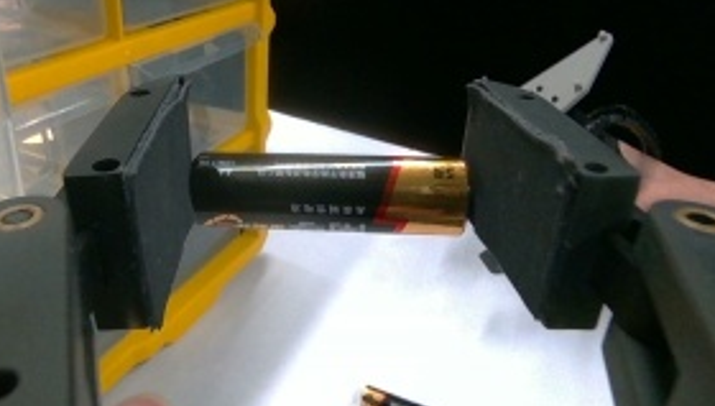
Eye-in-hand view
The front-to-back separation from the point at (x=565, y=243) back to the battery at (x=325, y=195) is 3 cm.
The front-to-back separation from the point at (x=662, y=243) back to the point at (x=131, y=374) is 27 cm.
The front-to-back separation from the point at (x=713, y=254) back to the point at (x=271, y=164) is 5 cm.
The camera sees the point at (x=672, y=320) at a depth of 7 cm.
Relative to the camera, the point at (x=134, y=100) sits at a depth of 10 cm.
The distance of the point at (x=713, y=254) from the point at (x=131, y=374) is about 35 cm.
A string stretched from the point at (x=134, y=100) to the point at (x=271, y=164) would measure 3 cm.
